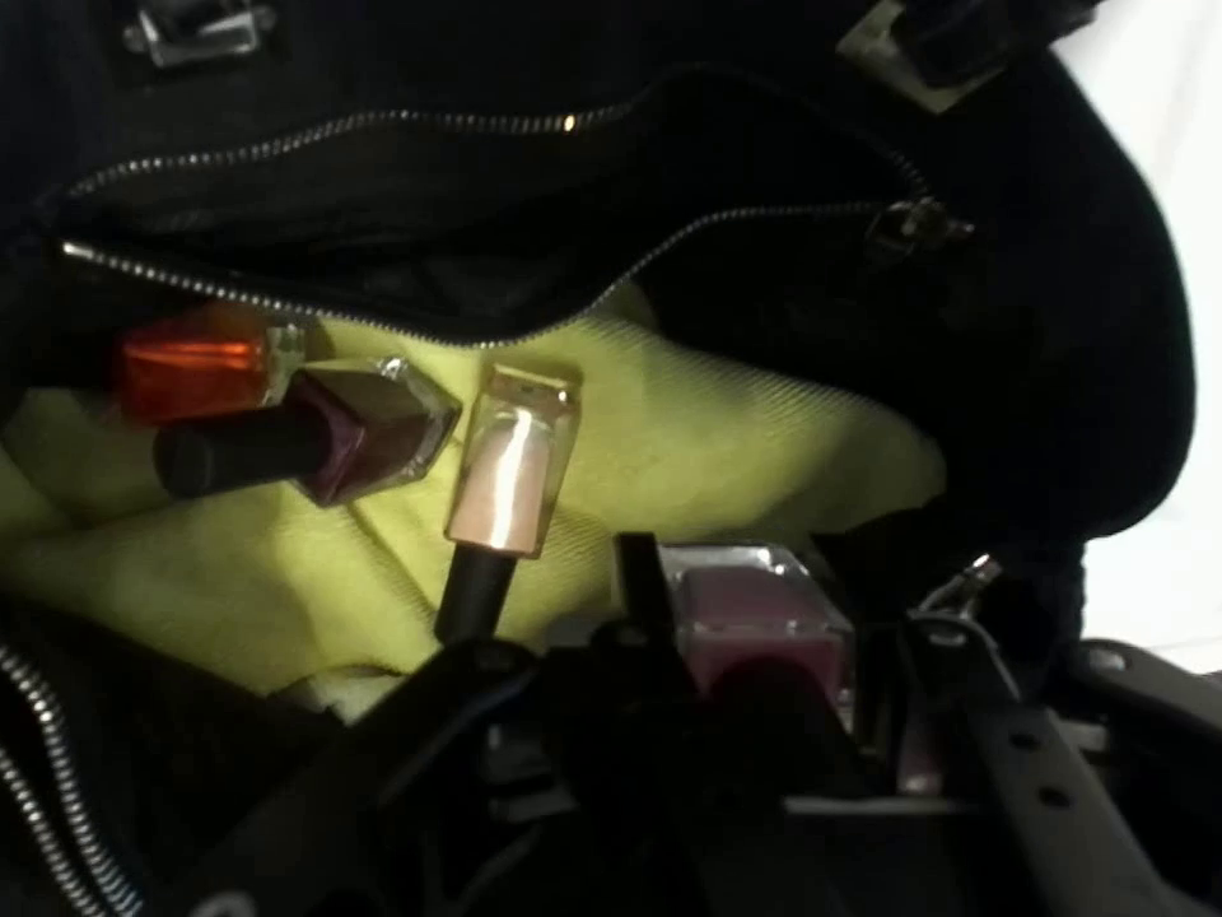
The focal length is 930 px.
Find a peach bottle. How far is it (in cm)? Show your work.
Position in the image: (508, 492)
Edges: (454, 496), (550, 518)
Size in the image = sqrt((550 - 454)**2 + (518 - 496)**2) = 98 px
Physical size ~ 2.6 cm
Depth = focal length * physical size / size in the image = 930 * 2.6 / 98 = 24.7 cm
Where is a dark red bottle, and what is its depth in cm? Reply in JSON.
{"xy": [374, 432], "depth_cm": 22.3}
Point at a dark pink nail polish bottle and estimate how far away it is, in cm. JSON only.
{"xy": [756, 606], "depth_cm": 14.9}
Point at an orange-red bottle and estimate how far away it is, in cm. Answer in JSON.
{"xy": [192, 367], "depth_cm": 22.6}
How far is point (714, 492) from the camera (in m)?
0.256
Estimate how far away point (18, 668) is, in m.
0.146
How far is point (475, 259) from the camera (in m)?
0.219
